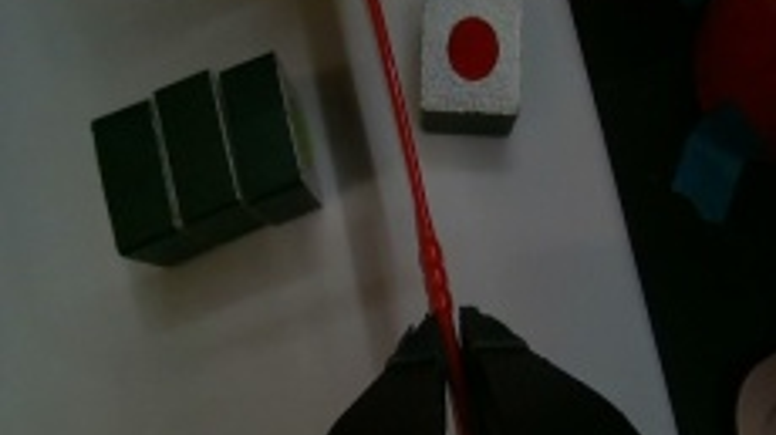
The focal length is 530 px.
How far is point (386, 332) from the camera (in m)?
0.19
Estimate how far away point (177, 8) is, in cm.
19.4
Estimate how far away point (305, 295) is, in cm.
18.9
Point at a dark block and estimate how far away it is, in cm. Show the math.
Pixel: (261, 116)
Edge pixels: (230, 148), (299, 132)
Size in the image = √((299 - 230)² + (148 - 132)²) = 71 px
True size ≈ 2.1 cm
Distance from the camera = focal length · true size / size in the image = 530 · 2.1 / 71 = 15.7 cm
